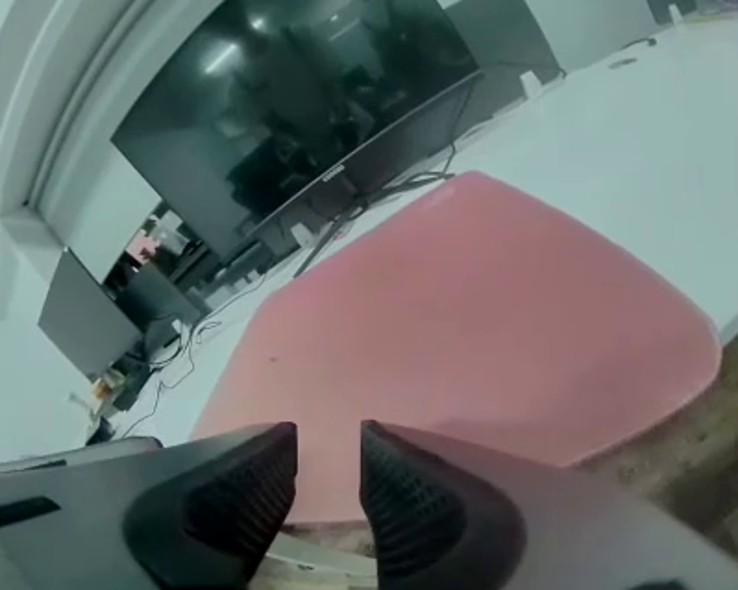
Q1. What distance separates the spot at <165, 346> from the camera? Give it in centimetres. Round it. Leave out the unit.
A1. 88

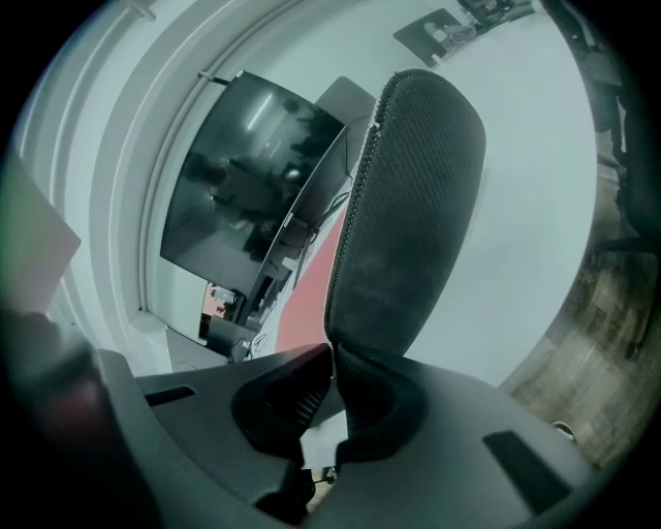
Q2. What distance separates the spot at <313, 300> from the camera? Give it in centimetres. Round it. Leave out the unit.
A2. 28

